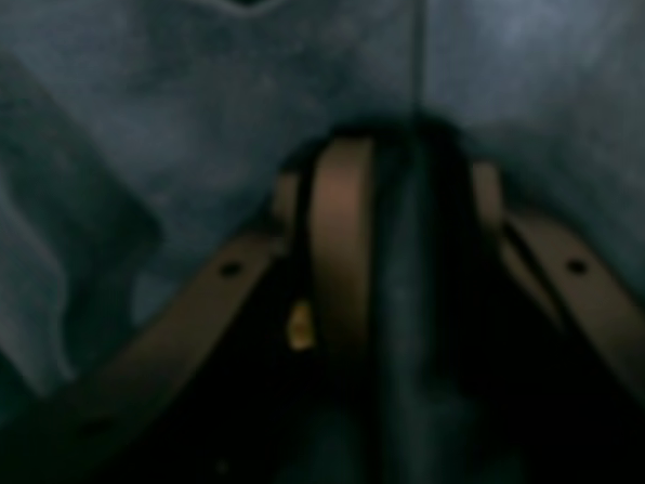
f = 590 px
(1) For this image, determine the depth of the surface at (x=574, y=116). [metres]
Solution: 0.099 meters
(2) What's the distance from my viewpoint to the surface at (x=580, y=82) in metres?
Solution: 0.098 meters
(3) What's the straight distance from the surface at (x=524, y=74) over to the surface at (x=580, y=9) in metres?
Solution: 0.015 meters
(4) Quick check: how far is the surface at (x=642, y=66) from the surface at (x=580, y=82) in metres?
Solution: 0.011 meters
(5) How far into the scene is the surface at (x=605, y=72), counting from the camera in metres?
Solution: 0.097 meters
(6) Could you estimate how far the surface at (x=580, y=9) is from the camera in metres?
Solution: 0.097 meters
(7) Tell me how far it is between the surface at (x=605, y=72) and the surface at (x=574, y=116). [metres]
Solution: 0.009 meters
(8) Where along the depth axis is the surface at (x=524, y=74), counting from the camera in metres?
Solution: 0.099 meters
